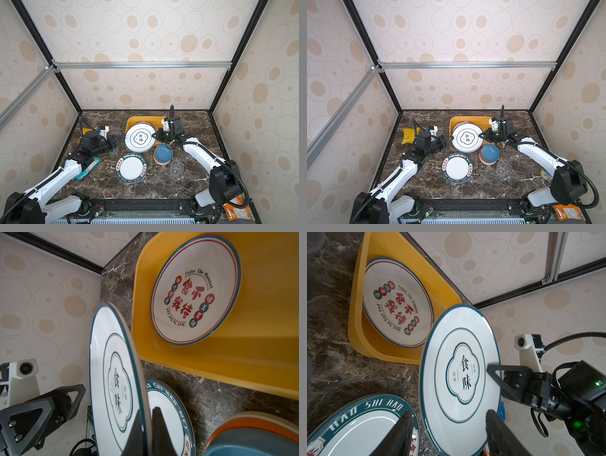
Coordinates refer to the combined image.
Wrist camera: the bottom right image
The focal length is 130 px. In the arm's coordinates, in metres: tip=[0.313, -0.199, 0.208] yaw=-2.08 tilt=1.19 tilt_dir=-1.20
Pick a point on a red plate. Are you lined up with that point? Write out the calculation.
Red plate: at (397, 304)
Going straight down, the gripper lands at: (345, 406)
Error right in the picture ≈ 0.061 m
Error up in the picture ≈ 0.200 m
Picture right, in the arm's axes = (cos(yaw), sin(yaw)) = (cos(-2.08), sin(-2.08)) = (-0.487, -0.873)
Picture up, in the arm's axes = (-sin(yaw), cos(yaw)) = (0.873, -0.487)
Move = error right * picture right + error up * picture up = 0.061 * (-0.487, -0.873) + 0.200 * (0.873, -0.487) = (0.145, -0.151) m
New position = tip + move = (0.313, -0.199) + (0.145, -0.151) = (0.458, -0.350) m
Length of the move = sqrt(0.145^2 + (-0.151)^2) = 0.209 m
Lined up (within 0.02 m)? 0.209 >= 0.02, so no
